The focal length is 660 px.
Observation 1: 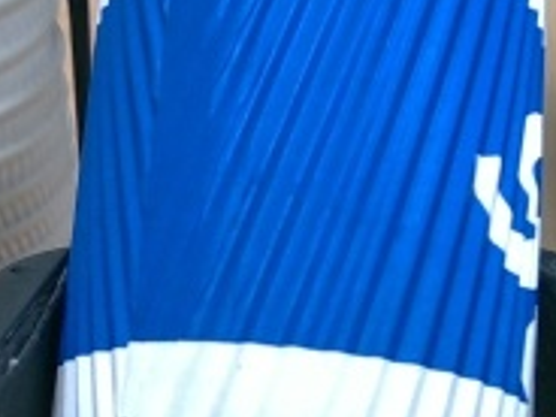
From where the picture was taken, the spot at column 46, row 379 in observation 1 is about 0.076 metres away.
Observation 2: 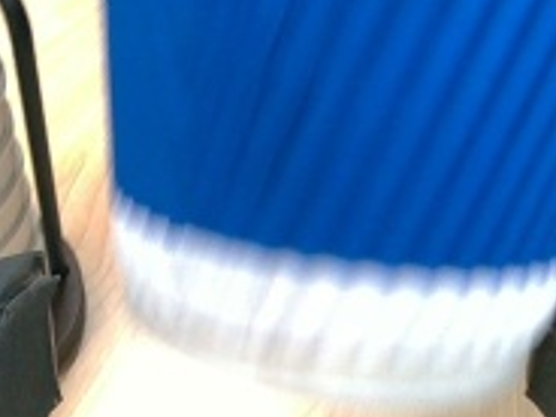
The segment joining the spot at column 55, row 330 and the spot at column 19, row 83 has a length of 0.090 metres.
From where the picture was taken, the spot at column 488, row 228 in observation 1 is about 0.066 metres away.
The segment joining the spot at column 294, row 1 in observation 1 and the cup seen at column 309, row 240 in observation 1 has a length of 0.023 metres.
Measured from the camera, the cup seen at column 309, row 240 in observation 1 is 0.061 metres away.
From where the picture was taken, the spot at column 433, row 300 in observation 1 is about 0.062 metres away.
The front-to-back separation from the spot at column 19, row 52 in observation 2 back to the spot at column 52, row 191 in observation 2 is 0.035 metres.
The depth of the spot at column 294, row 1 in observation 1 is 0.065 metres.
